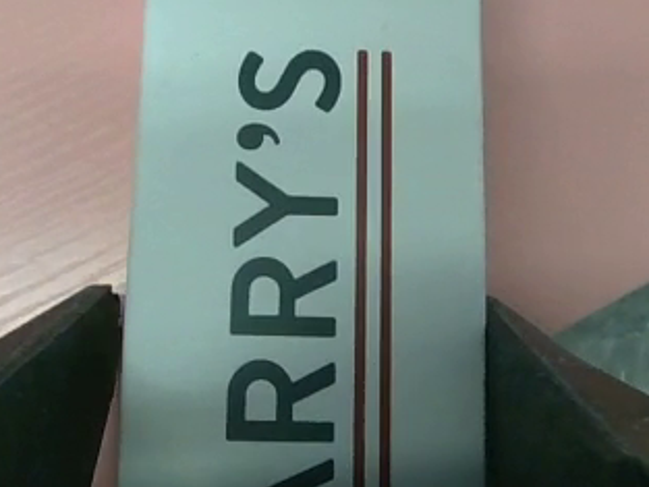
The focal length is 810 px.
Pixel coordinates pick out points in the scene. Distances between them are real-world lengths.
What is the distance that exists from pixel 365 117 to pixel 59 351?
0.06m

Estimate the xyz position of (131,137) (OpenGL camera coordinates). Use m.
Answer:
(-0.039, 0.021, -0.162)

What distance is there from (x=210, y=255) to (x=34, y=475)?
4.0 centimetres

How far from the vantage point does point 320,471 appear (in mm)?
123

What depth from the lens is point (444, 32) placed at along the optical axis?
135mm

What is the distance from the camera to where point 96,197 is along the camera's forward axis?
0.523 feet

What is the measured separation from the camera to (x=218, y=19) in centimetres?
13.3

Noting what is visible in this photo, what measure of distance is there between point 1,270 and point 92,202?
0.071ft

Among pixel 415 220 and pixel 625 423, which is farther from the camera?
pixel 415 220

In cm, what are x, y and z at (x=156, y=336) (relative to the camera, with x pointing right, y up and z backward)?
(-2.6, -1.4, -12.5)

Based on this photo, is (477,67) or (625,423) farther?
(477,67)

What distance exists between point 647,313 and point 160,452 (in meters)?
0.47

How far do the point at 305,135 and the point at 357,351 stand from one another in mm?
35

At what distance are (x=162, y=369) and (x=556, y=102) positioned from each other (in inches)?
3.84

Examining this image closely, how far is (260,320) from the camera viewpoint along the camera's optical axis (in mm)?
126

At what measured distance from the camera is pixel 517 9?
0.17 meters

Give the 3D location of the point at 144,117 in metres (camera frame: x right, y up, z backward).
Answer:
(-0.029, 0.020, -0.130)

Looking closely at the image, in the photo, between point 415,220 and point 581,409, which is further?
point 415,220

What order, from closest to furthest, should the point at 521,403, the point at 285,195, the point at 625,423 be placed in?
the point at 625,423, the point at 521,403, the point at 285,195

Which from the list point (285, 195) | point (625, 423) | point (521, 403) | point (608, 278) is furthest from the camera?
point (608, 278)

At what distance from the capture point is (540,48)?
0.17m

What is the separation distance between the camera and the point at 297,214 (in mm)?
129

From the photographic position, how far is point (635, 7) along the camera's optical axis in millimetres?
172
